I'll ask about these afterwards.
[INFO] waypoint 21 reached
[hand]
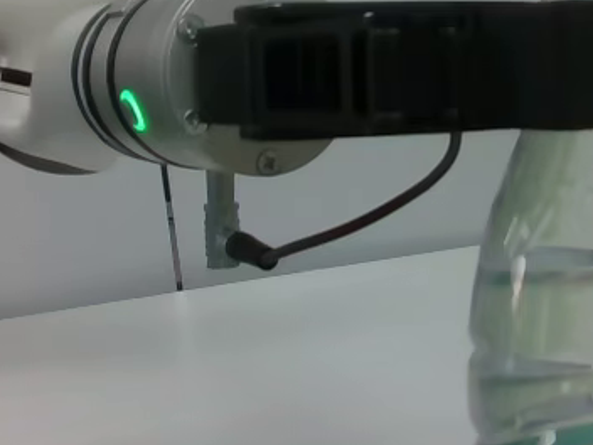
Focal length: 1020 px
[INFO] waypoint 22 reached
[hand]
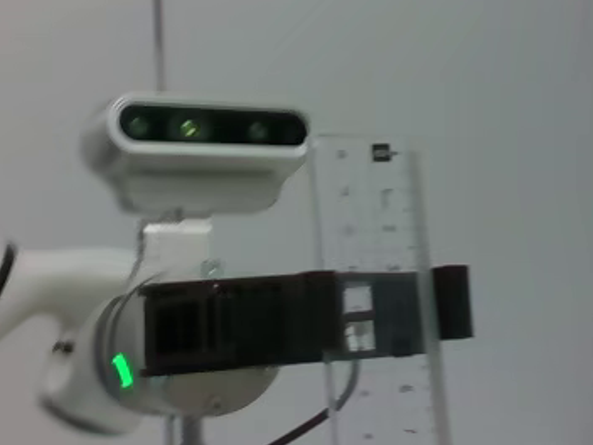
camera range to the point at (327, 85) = 84.7 cm
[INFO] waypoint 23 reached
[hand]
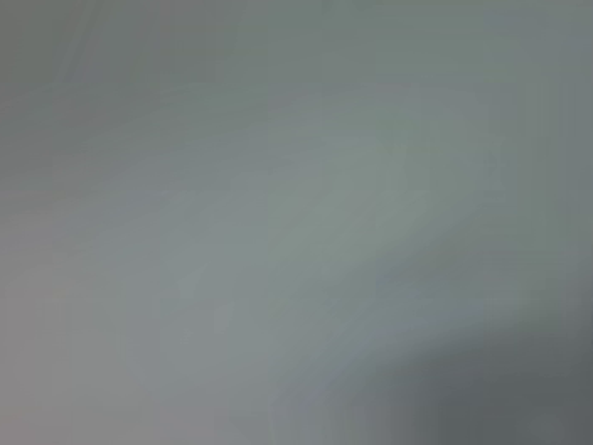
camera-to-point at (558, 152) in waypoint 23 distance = 19.1 cm
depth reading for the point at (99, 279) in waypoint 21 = 76.3 cm
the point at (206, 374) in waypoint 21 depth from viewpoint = 64.7 cm
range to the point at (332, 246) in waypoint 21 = 79.0 cm
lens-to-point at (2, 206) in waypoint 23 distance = 20.3 cm
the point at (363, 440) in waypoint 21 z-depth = 56.2 cm
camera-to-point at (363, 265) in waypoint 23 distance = 19.3 cm
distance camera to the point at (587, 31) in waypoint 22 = 89.1 cm
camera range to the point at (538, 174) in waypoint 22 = 89.5 cm
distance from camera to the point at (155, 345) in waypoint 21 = 69.2 cm
